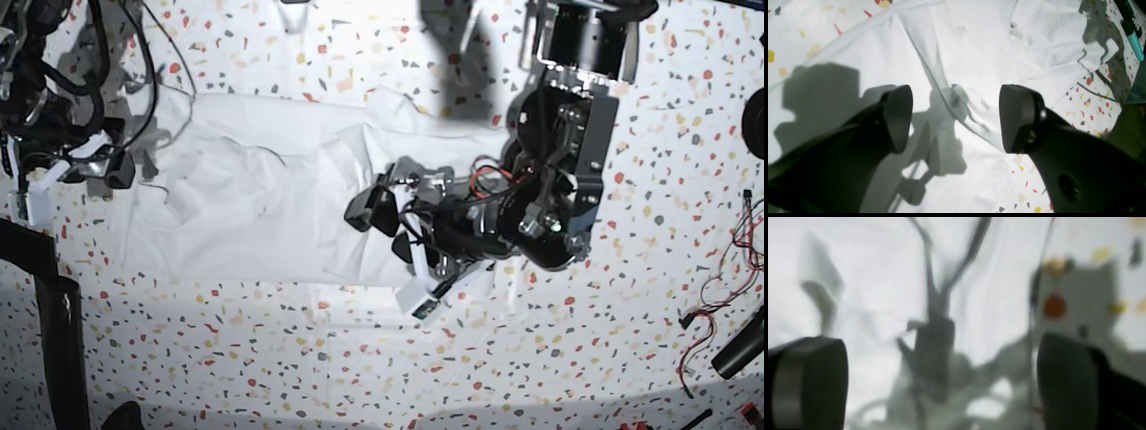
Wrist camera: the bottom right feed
Query: How far from the spot at (1051, 317) is the spot at (803, 417)?
1. 88 millimeters
2. 160 millimeters
Result: 2.
Query: From the camera's point of view, is the spot at (892, 379) or the spot at (803, 417) farther away?
1. the spot at (803, 417)
2. the spot at (892, 379)
Result: 2.
Query: Tell me how far into the scene the spot at (1051, 317) sits, measured from the camera.
1. 1906 millimeters
2. 207 millimeters
3. 435 millimeters
4. 910 millimeters
Result: 2.
Query: How far into the scene is the spot at (772, 288), counting from the camera?
1. 234 millimeters
2. 342 millimeters
3. 160 millimeters
Result: 1.
Query: The spot at (1122, 284) vs the spot at (783, 280), which is nearer the lens?
1. the spot at (1122, 284)
2. the spot at (783, 280)
Result: 1.
Query: What's the distance from my viewpoint to the spot at (1041, 311)?
1. 105 millimeters
2. 209 millimeters
3. 148 millimeters
4. 296 millimeters
Result: 2.
